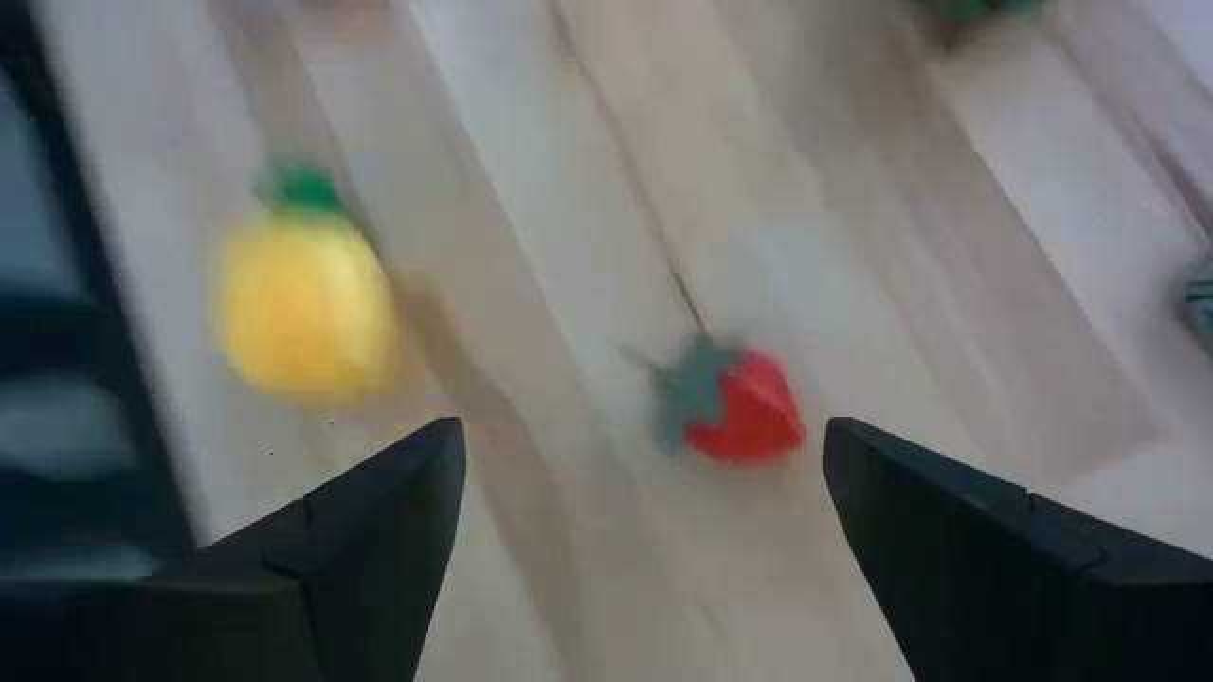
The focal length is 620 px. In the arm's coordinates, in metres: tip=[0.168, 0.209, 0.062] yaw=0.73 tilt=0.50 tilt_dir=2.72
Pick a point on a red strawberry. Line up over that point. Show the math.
Red strawberry: at (749, 406)
Where the gripper would land: (687, 429)
Error right in the image ≈ 0.015 m
Error up in the image ≈ 0.007 m
Image right, in the arm's axes = (cos(yaw), sin(yaw)) = (cos(0.73), sin(0.73)) = (0.745, 0.667)
Image up, in the arm's axes = (-sin(yaw), cos(yaw)) = (-0.667, 0.745)
Move = error right · image right + error up · image up = 0.015 · (0.745, 0.667) + 0.007 · (-0.667, 0.745) = (0.007, 0.015) m
Target = tip + move = (0.168, 0.209) + (0.007, 0.015) = (0.175, 0.224) m
Distance to move = √(0.007² + 0.015²) = 0.017 m
Lined up already (within 0.02 m)? 0.017 < 0.02, so yes
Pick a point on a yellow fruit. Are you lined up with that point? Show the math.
Yellow fruit: at (306, 305)
Where the gripper would land: (687, 429)
Error right in the image ≈ -0.102 m
Error up in the image ≈ 0.032 m
Image right, in the arm's axes = (cos(yaw), sin(yaw)) = (cos(0.73), sin(0.73)) = (0.745, 0.667)
Image up, in the arm's axes = (-sin(yaw), cos(yaw)) = (-0.667, 0.745)
Move = error right · image right + error up · image up = -0.102 · (0.745, 0.667) + 0.032 · (-0.667, 0.745) = (-0.097, -0.044) m
Target = tip + move = (0.168, 0.209) + (-0.097, -0.044) = (0.071, 0.165) m
Distance to move = √((-0.097)² + (-0.044)²) = 0.107 m
Lined up (within 0.02 m)? 0.107 ≥ 0.02, so no
